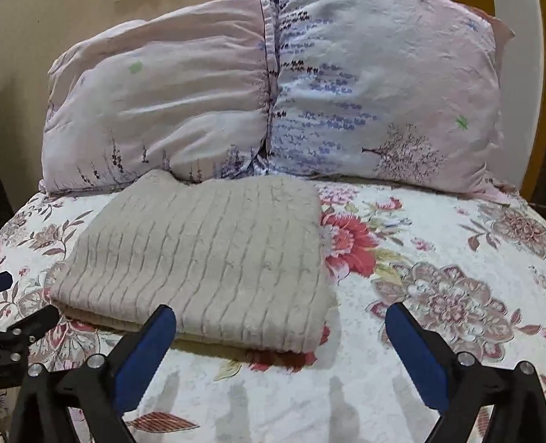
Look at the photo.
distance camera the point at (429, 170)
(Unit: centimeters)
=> 34.1 centimeters.
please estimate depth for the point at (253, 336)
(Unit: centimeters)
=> 13.8 centimeters.
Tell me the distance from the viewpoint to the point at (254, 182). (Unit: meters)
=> 0.284 meters.
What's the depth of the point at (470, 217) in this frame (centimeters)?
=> 30.2 centimeters.
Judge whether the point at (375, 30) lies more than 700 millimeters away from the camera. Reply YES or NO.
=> NO.
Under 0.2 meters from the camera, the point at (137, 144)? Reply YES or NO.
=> NO.
